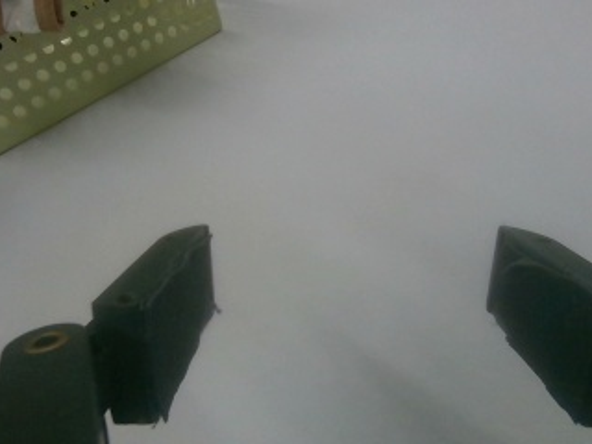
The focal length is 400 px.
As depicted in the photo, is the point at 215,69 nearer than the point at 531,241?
No

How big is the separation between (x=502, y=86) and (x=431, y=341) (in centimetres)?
19.2

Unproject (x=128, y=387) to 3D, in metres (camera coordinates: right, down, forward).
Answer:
(-0.028, 0.028, 0.068)

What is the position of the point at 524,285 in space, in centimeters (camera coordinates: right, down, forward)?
(4.7, 1.3, 8.0)

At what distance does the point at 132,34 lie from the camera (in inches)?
14.12

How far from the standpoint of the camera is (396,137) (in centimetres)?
24.4

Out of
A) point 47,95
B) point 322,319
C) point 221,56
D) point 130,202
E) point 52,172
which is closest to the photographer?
point 322,319

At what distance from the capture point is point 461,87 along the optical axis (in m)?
0.27

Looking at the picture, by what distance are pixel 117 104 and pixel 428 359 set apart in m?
0.32

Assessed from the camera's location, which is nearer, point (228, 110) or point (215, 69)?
point (228, 110)

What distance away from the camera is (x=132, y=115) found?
13.03 inches

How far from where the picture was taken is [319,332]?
0.17m

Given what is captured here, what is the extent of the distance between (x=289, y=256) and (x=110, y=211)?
124 millimetres

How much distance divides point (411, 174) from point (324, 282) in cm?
8.2

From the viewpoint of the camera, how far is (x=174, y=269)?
0.08 meters

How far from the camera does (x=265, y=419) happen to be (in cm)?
14.8

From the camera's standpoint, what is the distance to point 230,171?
0.832 ft
